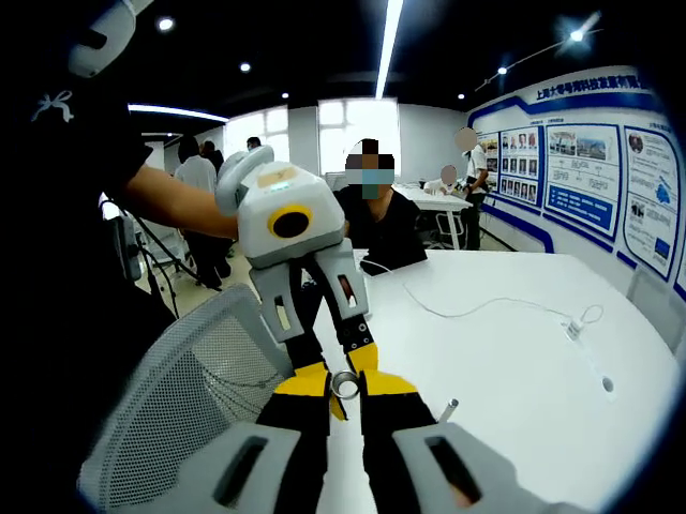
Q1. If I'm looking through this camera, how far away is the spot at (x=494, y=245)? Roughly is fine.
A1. 3027 millimeters

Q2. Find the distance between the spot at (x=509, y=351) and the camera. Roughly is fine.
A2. 317 millimeters

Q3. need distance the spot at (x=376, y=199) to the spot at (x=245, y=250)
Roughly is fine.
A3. 797 millimeters

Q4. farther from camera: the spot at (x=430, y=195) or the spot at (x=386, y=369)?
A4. the spot at (x=430, y=195)

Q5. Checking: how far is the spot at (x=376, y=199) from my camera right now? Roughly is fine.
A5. 875 millimeters

